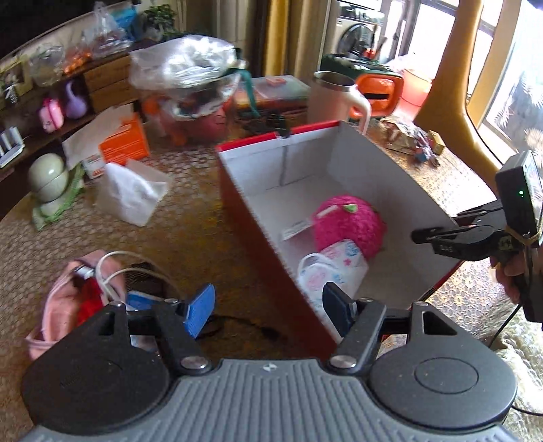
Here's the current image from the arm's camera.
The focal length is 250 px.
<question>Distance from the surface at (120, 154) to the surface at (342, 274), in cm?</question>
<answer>42.6 cm.</answer>
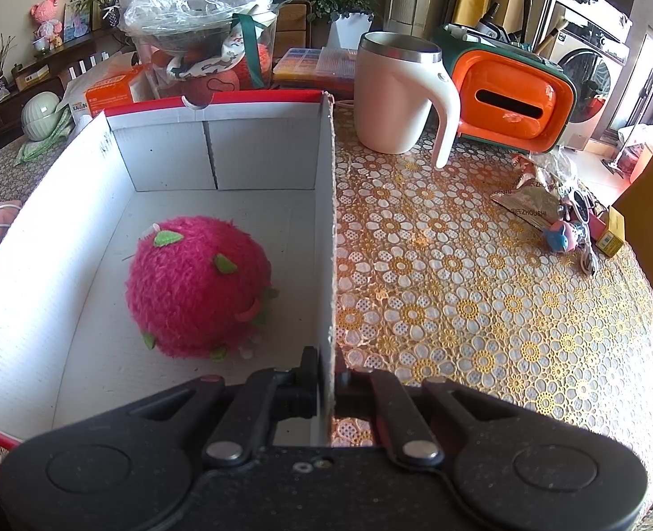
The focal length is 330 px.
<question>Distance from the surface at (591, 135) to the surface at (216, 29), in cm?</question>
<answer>217.7 cm.</answer>
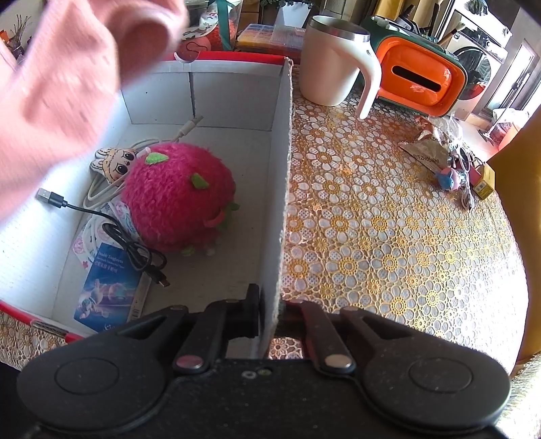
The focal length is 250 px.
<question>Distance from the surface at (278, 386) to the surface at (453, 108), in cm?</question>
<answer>51.5 cm.</answer>
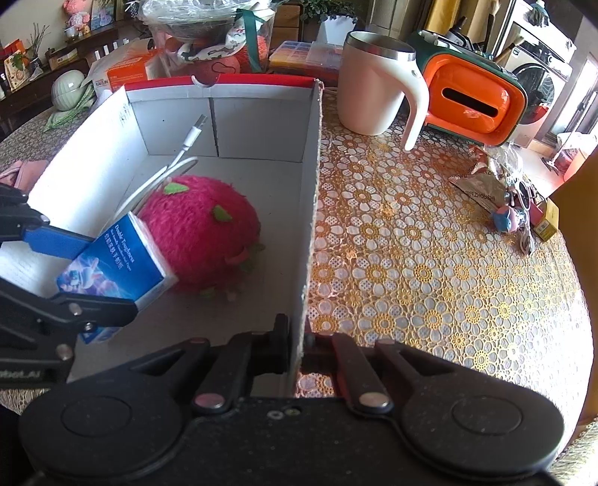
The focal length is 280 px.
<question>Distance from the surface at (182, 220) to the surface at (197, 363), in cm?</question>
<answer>11.8 cm.</answer>
